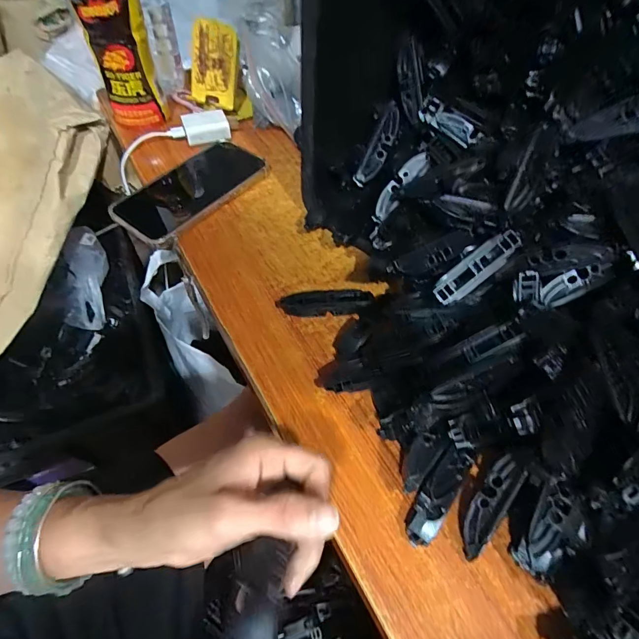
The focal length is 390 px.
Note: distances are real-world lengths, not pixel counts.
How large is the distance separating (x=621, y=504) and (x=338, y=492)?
0.532ft

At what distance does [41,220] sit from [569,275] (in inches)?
26.39

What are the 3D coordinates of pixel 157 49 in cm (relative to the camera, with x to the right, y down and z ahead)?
(-20.7, -34.5, 50.4)

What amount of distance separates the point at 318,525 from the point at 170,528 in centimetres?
7.3

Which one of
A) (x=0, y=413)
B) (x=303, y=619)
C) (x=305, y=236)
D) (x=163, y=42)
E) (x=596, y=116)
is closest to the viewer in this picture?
(x=596, y=116)

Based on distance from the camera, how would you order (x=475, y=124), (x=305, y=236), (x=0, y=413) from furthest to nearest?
(x=0, y=413)
(x=305, y=236)
(x=475, y=124)

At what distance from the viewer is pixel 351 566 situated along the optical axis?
0.249 metres

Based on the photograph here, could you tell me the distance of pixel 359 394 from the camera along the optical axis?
313 mm

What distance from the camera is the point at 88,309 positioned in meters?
0.726

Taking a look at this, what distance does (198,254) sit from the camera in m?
0.393

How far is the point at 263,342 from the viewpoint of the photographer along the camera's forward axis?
33.2cm

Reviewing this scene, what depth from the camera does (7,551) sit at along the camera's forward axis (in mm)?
223

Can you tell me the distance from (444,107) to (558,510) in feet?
1.028

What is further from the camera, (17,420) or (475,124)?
(17,420)

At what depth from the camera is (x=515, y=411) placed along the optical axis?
22.3 cm

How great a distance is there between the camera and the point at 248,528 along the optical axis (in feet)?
0.613

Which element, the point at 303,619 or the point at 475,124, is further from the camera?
the point at 303,619

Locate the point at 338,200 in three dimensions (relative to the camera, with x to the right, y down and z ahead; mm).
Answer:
(19, -117, 387)

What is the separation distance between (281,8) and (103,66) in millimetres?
253

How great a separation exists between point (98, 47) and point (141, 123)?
86 millimetres

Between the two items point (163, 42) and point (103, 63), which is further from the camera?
point (163, 42)

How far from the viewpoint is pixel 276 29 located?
567 millimetres

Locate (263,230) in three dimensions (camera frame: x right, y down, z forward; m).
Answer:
(-0.059, -0.093, 0.414)
